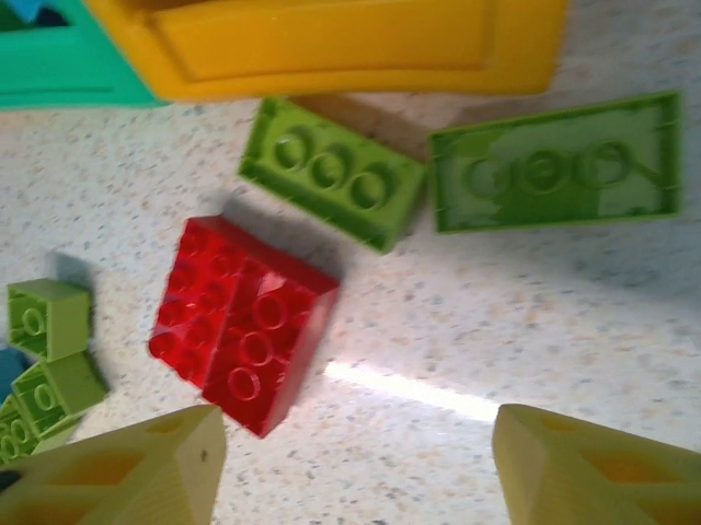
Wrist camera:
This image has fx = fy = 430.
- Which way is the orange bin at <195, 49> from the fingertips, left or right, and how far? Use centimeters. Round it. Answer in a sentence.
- Lining my fingers up with the orange bin at <195, 49> takes a sideways move of 5 cm left.
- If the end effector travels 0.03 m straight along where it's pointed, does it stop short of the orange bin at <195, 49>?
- yep
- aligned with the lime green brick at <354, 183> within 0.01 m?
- nope
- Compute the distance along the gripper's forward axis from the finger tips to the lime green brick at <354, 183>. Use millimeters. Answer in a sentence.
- To be level with the lime green brick at <354, 183>, the gripper must still advance 73 mm.
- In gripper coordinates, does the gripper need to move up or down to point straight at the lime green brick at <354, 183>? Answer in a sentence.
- To aim directly at the lime green brick at <354, 183>, the end effector must shift, in its own frame, up.
